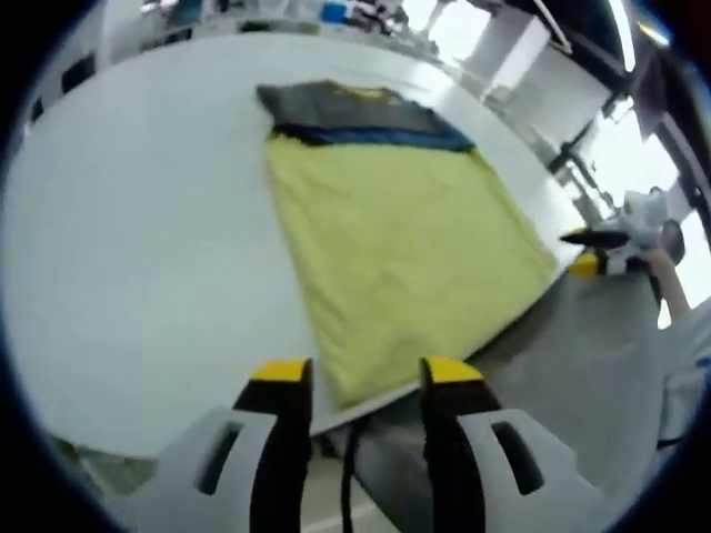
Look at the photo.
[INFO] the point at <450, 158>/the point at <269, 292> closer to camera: The point at <269, 292>.
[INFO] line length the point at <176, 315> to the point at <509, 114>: 471 centimetres.
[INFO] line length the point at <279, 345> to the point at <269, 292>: 3 centimetres.
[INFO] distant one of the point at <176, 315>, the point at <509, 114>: The point at <509, 114>.
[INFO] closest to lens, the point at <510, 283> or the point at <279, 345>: The point at <279, 345>.
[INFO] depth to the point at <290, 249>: 16 centimetres.
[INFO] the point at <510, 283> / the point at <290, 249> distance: 22 centimetres.
